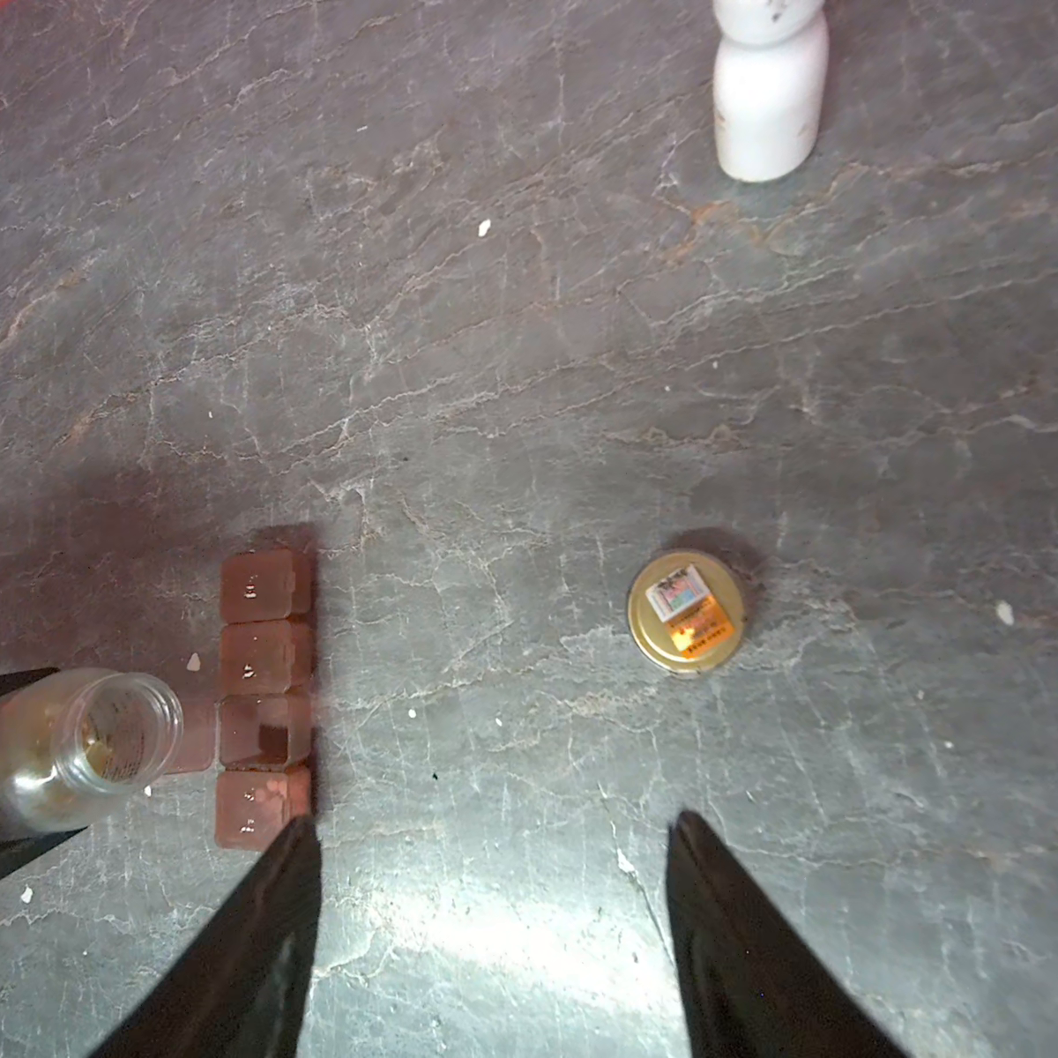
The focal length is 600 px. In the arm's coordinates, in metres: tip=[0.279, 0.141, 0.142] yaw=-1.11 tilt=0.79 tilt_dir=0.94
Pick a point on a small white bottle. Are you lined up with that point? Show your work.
Small white bottle: at (770, 100)
Going straight down, the gripper lands at: (637, 741)
Gap right in the picture: about 0.062 m
Gap up in the picture: about 0.187 m
Picture right, in the arm's axes = (cos(yaw), sin(yaw)) = (cos(-1.11), sin(-1.11)) = (0.445, -0.896)
Picture up, in the arm's axes = (-sin(yaw), cos(yaw)) = (0.896, 0.445)
Move = gap right * picture right + gap up * picture up = 0.062 * (0.445, -0.896) + 0.187 * (0.896, 0.445) = (0.195, 0.028) m
Goal = tip + move = (0.279, 0.141) + (0.195, 0.028) = (0.474, 0.169) m
Length of the move = sqrt(0.195^2 + 0.028^2) = 0.197 m
Lined up (within 0.02 m)? 0.197 >= 0.02, so no
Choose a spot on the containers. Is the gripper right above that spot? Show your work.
Containers: at (264, 709)
Going straight down, the gripper lands at: (637, 741)
Gap right in the picture: about -0.148 m
Gap up in the picture: about 0.008 m
Picture right, in the arm's axes = (cos(yaw), sin(yaw)) = (cos(-1.11), sin(-1.11)) = (0.445, -0.896)
Picture up, in the arm's axes = (-sin(yaw), cos(yaw)) = (0.896, 0.445)
Move = gap right * picture right + gap up * picture up = -0.148 * (0.445, -0.896) + 0.008 * (0.896, 0.445) = (-0.059, 0.136) m
Goal = tip + move = (0.279, 0.141) + (-0.059, 0.136) = (0.220, 0.277) m
Length of the move = sqrt((-0.059)^2 + 0.136^2) = 0.148 m
Lined up (within 0.02 m)? 0.148 >= 0.02, so no
